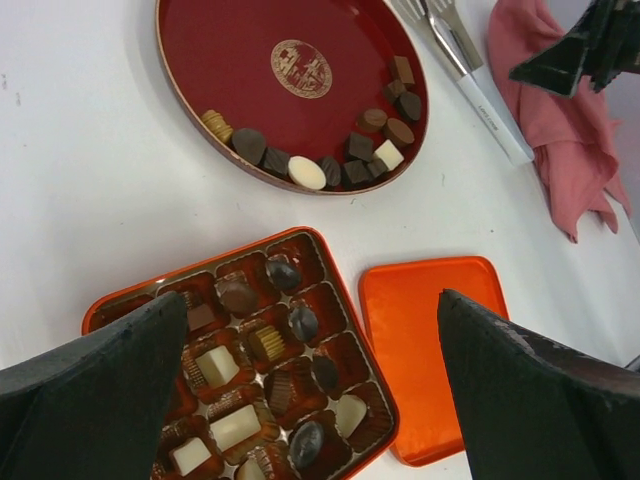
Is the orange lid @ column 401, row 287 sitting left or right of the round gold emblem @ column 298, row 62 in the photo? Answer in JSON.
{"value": "right"}
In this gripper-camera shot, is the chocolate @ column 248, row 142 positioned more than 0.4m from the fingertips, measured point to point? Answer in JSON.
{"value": false}
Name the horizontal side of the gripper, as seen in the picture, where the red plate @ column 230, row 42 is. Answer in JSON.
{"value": "left"}
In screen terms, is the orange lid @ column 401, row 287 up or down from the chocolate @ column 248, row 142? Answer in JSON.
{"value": "down"}
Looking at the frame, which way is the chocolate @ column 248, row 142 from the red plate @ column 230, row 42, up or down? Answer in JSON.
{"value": "down"}
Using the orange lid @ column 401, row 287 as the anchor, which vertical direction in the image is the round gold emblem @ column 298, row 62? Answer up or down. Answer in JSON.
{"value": "up"}
